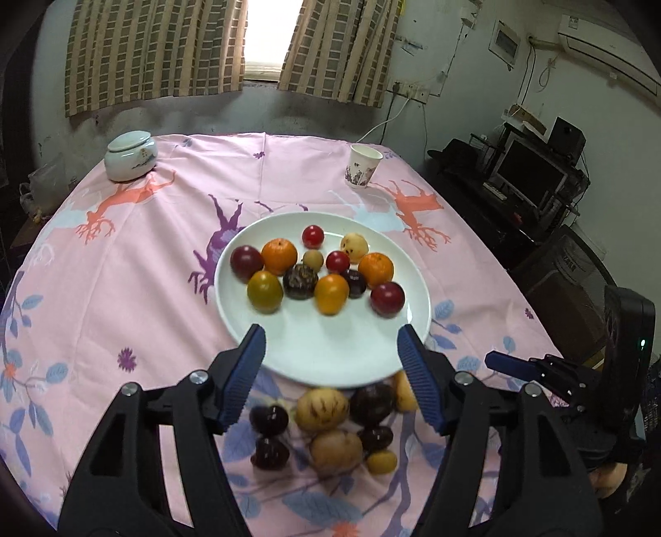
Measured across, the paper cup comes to 59 mm.
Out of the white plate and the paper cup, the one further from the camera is the paper cup.
